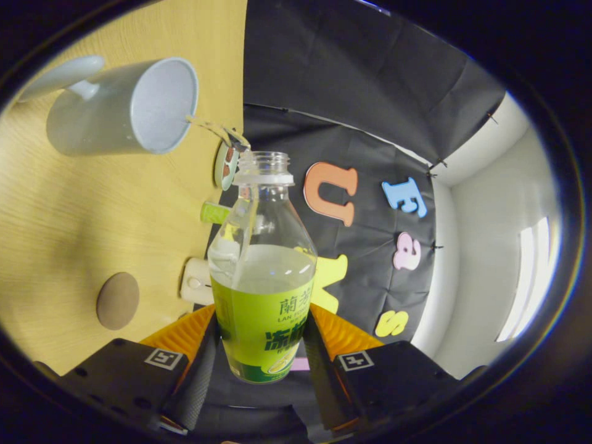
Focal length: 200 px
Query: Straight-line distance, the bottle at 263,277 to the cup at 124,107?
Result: 126 mm
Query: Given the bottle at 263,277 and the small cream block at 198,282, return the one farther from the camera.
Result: The small cream block
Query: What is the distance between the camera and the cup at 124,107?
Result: 53 mm
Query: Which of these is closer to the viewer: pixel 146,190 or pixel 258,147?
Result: Pixel 146,190
